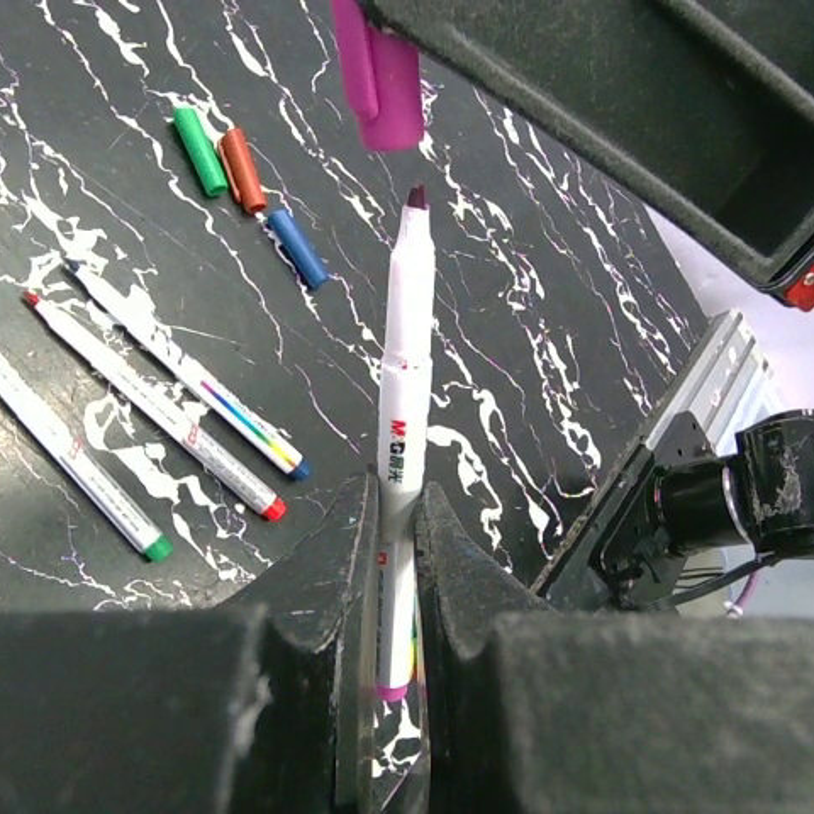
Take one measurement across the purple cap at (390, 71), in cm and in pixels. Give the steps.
Actual size ≈ 1.2 cm
Edge pixels: (343, 79), (419, 67)
Size in the image = sqrt((419 - 343)^2 + (79 - 67)^2) = 77 px
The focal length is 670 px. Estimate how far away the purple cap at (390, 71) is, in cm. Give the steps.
Distance = focal length * actual size / size in the image = 670 * 1.2 / 77 = 10.4 cm
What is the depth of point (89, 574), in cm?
24.4
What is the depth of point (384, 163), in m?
0.410
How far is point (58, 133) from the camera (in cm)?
28.3
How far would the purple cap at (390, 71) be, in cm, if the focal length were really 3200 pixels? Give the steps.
Distance = focal length * actual size / size in the image = 3200 * 1.2 / 77 = 49.9 cm
